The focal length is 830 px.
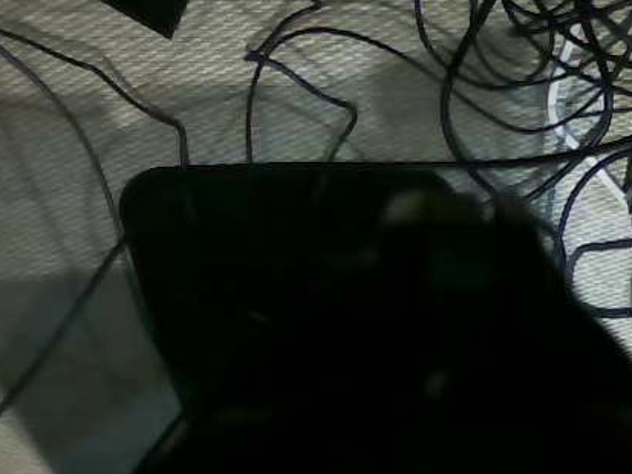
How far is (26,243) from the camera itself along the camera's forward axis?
0.858m

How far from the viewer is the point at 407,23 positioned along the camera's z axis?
0.635 metres

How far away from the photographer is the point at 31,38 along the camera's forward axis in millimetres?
732

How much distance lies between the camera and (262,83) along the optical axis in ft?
2.282

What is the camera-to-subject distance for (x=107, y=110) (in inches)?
29.59

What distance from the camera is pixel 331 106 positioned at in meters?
0.689

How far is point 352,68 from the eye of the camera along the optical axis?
0.666 metres
